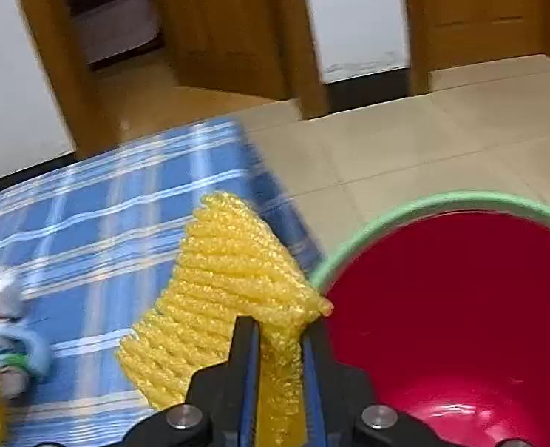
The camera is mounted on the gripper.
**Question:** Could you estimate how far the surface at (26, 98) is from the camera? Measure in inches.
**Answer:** 58.2 inches

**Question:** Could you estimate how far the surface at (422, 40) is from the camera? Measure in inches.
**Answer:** 63.0 inches

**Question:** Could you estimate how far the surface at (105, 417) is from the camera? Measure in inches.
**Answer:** 8.8 inches

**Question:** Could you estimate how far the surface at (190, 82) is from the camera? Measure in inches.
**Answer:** 91.3 inches

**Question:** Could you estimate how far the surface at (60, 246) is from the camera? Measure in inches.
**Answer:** 14.2 inches

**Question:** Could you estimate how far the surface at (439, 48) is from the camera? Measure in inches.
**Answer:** 72.0 inches

